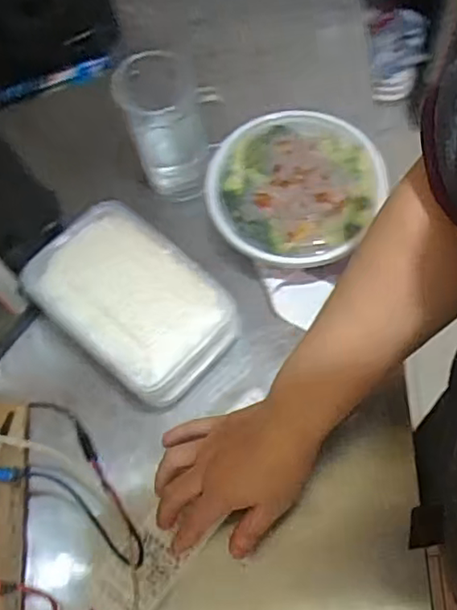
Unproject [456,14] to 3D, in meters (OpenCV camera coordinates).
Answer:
(0.592, -0.737, 1.641)

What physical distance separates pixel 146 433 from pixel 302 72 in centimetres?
127.0

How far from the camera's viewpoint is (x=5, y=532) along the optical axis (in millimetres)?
457

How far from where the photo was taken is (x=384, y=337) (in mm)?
418

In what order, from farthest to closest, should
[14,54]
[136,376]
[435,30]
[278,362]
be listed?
[435,30] → [14,54] → [278,362] → [136,376]

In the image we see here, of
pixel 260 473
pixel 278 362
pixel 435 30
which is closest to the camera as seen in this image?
pixel 260 473

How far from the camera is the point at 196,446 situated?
0.48 meters

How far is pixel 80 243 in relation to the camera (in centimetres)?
55.4

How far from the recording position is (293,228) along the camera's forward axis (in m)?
0.56

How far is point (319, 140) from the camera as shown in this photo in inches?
23.88

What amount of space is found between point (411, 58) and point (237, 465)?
1.56m

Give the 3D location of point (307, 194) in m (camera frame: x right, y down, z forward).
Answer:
(0.074, -0.098, 0.574)

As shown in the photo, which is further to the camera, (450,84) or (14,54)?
(14,54)

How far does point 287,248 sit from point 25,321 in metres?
0.25

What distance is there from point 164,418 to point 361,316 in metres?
0.23

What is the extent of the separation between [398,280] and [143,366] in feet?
0.73

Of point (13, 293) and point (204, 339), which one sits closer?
point (204, 339)

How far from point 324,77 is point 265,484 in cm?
138.1

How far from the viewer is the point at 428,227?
0.38 m

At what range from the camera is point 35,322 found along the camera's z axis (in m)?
0.60

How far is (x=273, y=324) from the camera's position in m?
0.58

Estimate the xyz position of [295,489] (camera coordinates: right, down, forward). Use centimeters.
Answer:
(5.1, 14.1, 45.2)

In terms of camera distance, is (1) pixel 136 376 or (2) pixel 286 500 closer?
(2) pixel 286 500
